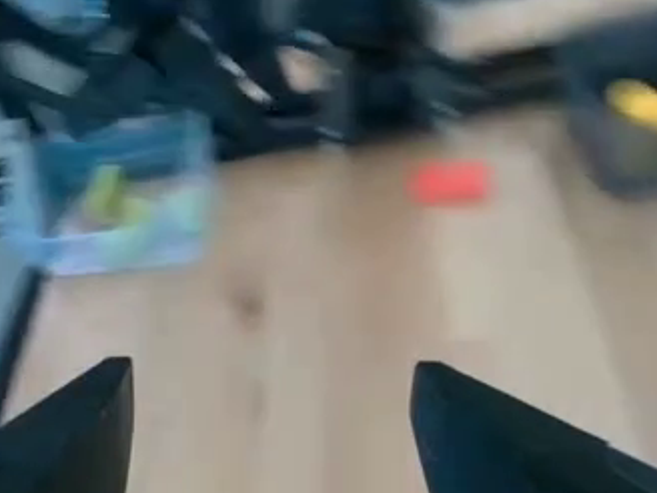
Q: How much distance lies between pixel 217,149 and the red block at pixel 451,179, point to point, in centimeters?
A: About 24.0 cm.
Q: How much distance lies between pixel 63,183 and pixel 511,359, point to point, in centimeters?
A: About 48.6 cm.
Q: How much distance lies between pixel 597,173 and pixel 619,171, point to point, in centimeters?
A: About 2.2 cm.
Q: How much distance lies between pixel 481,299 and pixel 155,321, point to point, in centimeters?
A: About 27.0 cm.
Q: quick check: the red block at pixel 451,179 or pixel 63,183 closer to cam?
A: The red block at pixel 451,179.
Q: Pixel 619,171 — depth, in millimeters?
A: About 544 mm.
